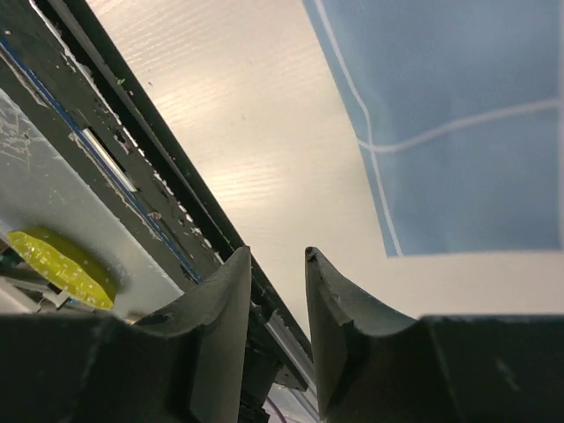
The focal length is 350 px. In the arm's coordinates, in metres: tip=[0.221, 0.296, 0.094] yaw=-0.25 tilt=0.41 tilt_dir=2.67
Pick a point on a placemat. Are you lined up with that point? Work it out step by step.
Placemat: at (458, 115)
Where the gripper would land: (333, 148)
Error right in the image: about 0.058 m
Error up in the image: about 0.037 m
Image right, in the arm's axes = (cos(yaw), sin(yaw)) = (cos(-0.25), sin(-0.25)) = (0.969, -0.247)
Image up, in the arm's axes = (-sin(yaw), cos(yaw)) = (0.247, 0.969)
Move = error right * image right + error up * image up = 0.058 * (0.969, -0.247) + 0.037 * (0.247, 0.969) = (0.065, 0.022) m
Goal = tip + move = (0.221, 0.296) + (0.065, 0.022) = (0.286, 0.318) m
Distance to move = sqrt(0.065^2 + 0.022^2) = 0.069 m
Lined up (within 0.02 m)? 0.069 >= 0.02, so no
